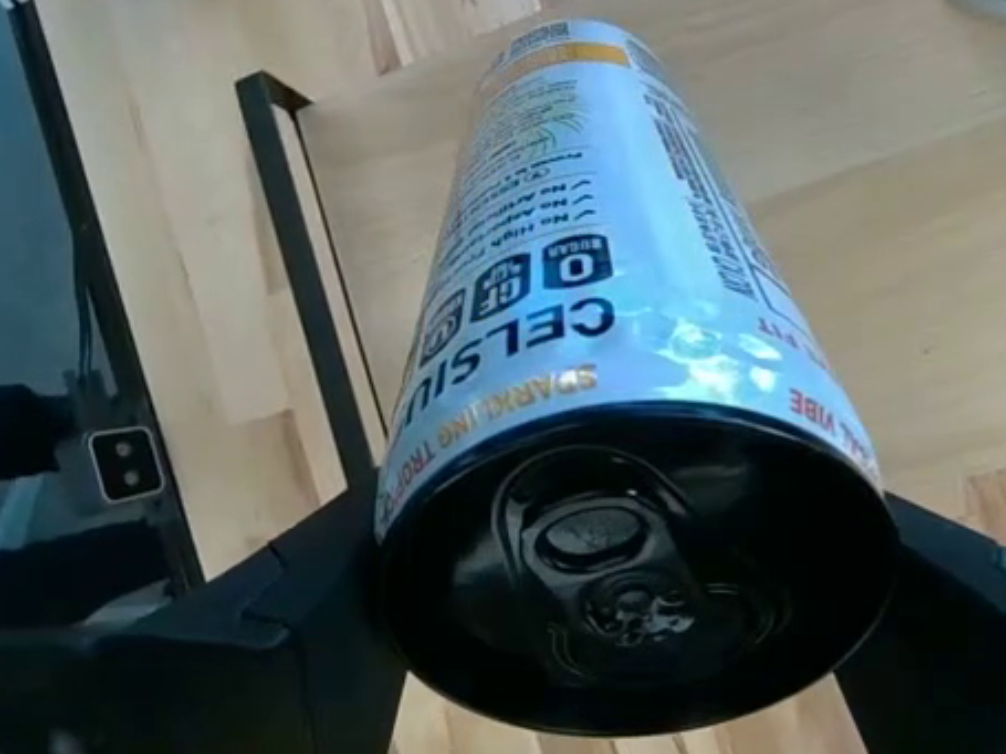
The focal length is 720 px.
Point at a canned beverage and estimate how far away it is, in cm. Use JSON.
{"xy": [640, 538], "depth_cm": 7.6}
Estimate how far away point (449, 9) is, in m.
0.412
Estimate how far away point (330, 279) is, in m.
0.253
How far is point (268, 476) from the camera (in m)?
0.441
